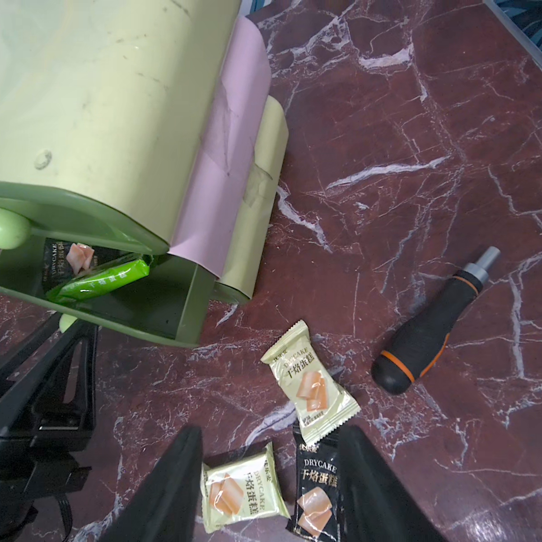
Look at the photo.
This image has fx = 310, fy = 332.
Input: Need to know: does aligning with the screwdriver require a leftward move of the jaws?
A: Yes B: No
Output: B: No
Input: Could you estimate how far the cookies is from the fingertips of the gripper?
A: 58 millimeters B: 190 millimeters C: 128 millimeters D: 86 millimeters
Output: B: 190 millimeters
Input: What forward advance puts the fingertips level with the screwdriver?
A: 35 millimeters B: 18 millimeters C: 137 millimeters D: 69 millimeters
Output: C: 137 millimeters
